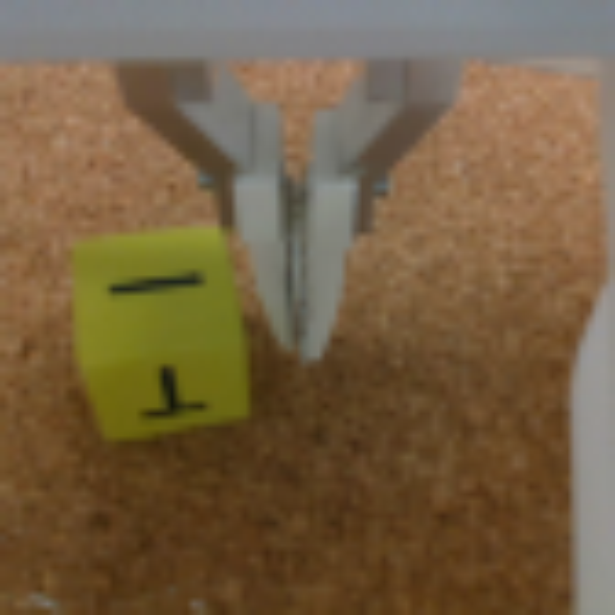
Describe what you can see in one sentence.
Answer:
A closed two-fingered gripper points down beside a yellow cube with black markings on a brown, cork-like speckled surface.
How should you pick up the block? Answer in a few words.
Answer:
Open the jaws, then grip opposite sides
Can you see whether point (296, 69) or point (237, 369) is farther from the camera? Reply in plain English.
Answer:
My answer is point (296, 69).
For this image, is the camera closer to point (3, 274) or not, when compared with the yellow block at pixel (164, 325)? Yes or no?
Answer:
No.
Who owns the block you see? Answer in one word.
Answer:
Unknown
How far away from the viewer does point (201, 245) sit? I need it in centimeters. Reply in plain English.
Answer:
16.1 centimeters, roughly.
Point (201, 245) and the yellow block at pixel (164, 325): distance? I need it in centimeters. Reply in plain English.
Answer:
Looks like 1.9 centimeters.
